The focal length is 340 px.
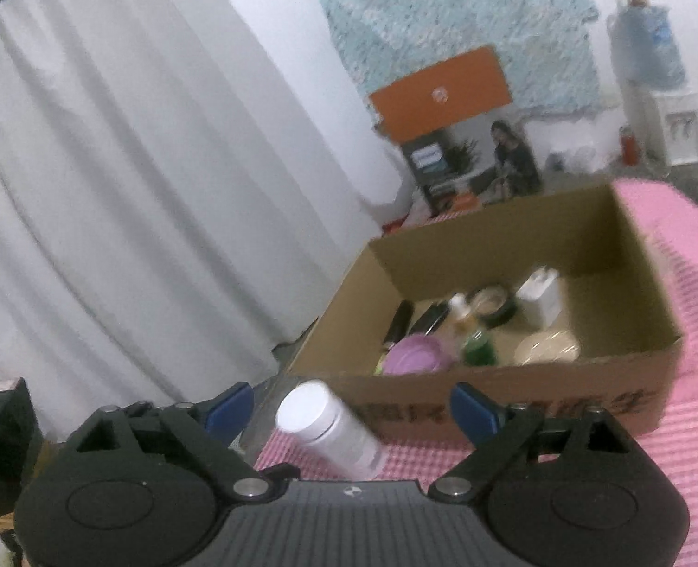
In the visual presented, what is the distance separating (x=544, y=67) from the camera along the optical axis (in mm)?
1197

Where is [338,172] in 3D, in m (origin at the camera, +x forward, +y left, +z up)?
(1.431, 0.044, 0.476)

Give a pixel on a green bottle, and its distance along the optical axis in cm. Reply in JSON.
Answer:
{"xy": [480, 349], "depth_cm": 28.4}

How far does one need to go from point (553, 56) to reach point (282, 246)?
1551 millimetres

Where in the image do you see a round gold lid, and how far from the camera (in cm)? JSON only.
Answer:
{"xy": [545, 349], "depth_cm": 24.6}

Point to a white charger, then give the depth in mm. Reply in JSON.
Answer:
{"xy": [541, 296], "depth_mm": 290}

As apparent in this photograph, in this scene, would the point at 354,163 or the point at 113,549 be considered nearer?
the point at 113,549

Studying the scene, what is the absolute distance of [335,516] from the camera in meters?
0.047

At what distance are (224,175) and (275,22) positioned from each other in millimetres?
770

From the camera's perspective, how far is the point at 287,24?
1.266 m

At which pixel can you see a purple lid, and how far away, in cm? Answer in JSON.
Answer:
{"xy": [413, 356], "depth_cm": 37.5}

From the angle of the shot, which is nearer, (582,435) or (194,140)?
(582,435)

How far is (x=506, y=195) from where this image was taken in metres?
1.103

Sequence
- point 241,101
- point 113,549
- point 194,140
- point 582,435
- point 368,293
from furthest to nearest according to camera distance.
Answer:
1. point 241,101
2. point 194,140
3. point 368,293
4. point 582,435
5. point 113,549

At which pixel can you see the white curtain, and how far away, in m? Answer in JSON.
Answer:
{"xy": [147, 197], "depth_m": 1.030}

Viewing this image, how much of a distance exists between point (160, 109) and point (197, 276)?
0.670m

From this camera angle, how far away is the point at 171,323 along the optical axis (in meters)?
1.066

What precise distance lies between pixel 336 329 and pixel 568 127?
167.0cm

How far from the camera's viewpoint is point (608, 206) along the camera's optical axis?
10.65 inches

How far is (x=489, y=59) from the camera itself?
82.4cm

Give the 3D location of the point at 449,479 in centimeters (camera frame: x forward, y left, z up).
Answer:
(5.7, -1.9, -3.7)

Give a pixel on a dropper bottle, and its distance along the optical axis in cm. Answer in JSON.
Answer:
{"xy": [461, 313], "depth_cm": 27.7}

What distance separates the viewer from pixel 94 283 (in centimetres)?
86.6
